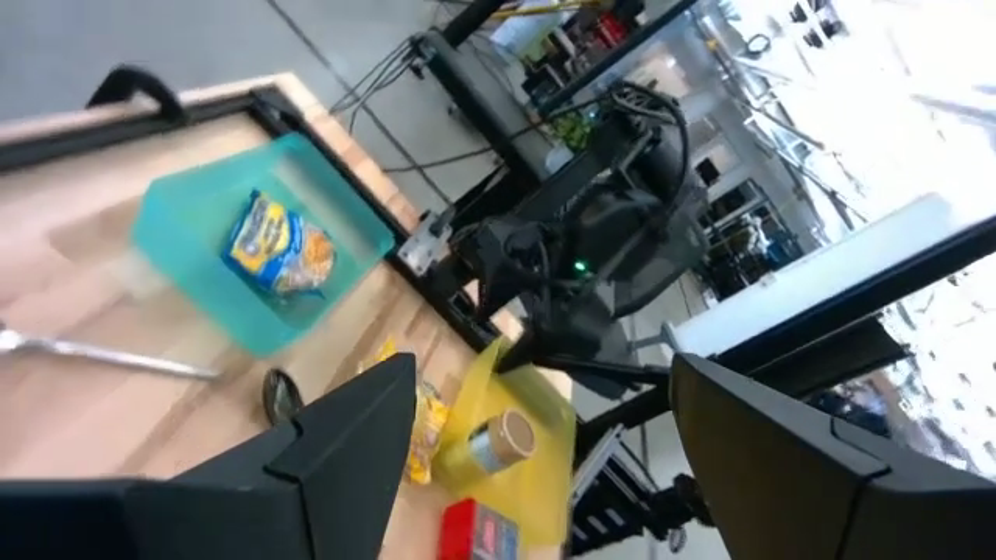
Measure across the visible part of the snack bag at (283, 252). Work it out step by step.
Real size ~ 11.1 cm
Opposite edges: (235, 225), (327, 278)
Size in pixels = sqrt((327 - 235)**2 + (278 - 225)**2) = 106 px
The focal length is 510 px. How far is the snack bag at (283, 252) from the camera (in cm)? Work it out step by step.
Distance from the camera = focal length * real size / size in pixels = 510 * 11.1 / 106 = 53.4 cm
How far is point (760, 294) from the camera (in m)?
4.259
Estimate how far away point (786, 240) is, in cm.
455.8
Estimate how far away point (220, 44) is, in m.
2.138
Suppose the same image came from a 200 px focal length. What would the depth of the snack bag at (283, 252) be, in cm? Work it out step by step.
Distance from the camera = focal length * real size / size in pixels = 200 * 11.1 / 106 = 20.9 cm
